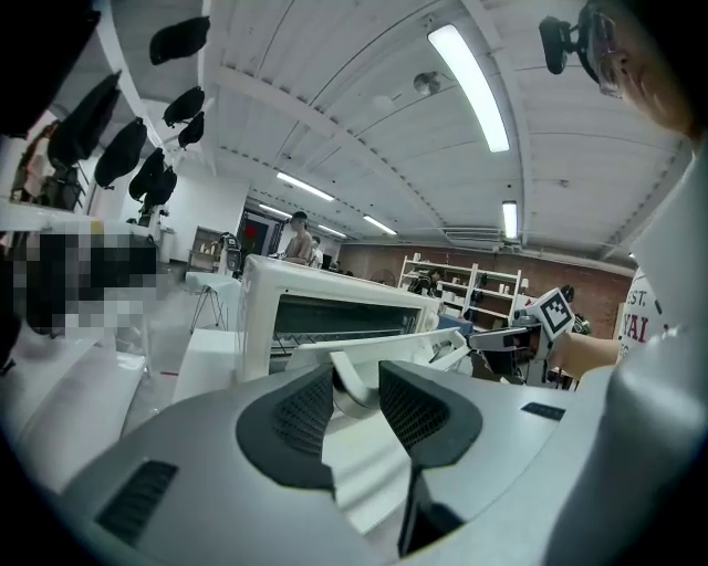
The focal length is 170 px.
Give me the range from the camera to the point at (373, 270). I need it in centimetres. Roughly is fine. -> The point at (373, 270) sits about 533 cm away.
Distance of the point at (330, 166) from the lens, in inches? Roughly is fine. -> 106 in from the camera.
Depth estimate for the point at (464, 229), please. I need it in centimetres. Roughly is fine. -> Roughly 340 cm from the viewpoint.
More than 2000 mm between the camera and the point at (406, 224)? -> Yes
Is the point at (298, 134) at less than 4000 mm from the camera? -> Yes
